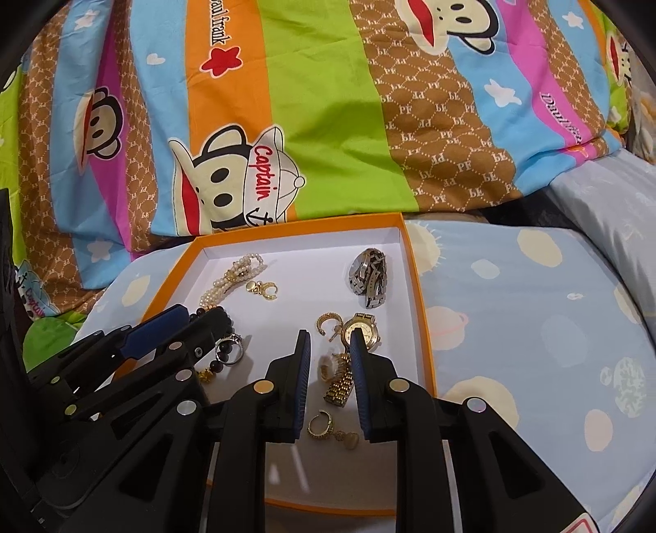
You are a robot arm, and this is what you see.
Q: How far off is the spot at pixel x=379, y=137 from the spot at pixel x=204, y=82? I need it in mm.
A: 286 millimetres
Q: For the spot at pixel x=287, y=329 and the spot at pixel x=383, y=63, which is farther from the camera?
A: The spot at pixel x=383, y=63
Q: Camera-to-spot at pixel x=349, y=251 range? I need it in mm.
A: 220 millimetres
Q: Need to know the nearer one: the spot at pixel x=306, y=451 or the spot at pixel x=204, y=82.
A: The spot at pixel x=306, y=451
Q: Straight-line distance, the spot at pixel x=339, y=479 to the spot at pixel x=306, y=451? I need it in mm.
A: 24 millimetres
Q: Depth to the spot at pixel x=379, y=137, please. I need it in mm.
A: 297 millimetres
Q: How far is it from the spot at pixel x=349, y=251 over to the spot at pixel x=287, y=329? I need it in mm.
A: 87 millimetres
